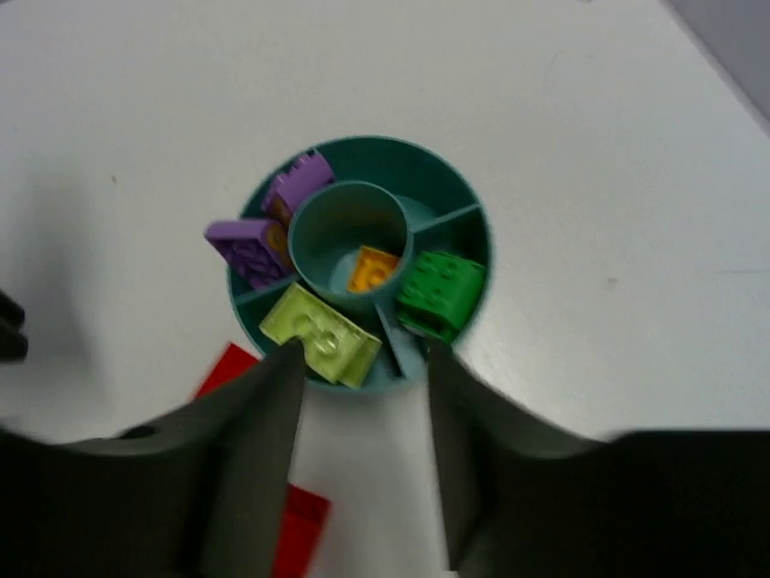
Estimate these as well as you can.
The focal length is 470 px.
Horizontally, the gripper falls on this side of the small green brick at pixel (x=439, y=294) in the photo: left
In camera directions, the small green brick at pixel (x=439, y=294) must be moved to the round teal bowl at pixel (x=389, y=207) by 2.6 cm left, 4.6 cm up and 1.0 cm forward.
